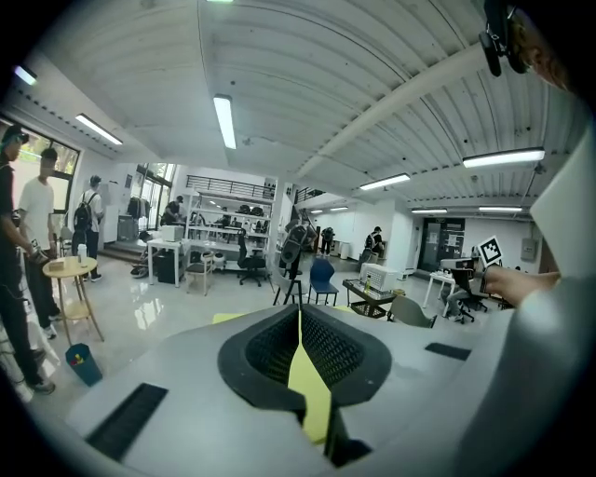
- the surface at (185,156) camera range: 10.7 feet
- the surface at (250,151) camera range: 10.8 feet
- the surface at (415,196) camera range: 14.5 feet
- the surface at (394,157) camera range: 8.6 feet
- the surface at (246,254) camera range: 11.2 feet
- the surface at (325,264) camera range: 9.0 feet
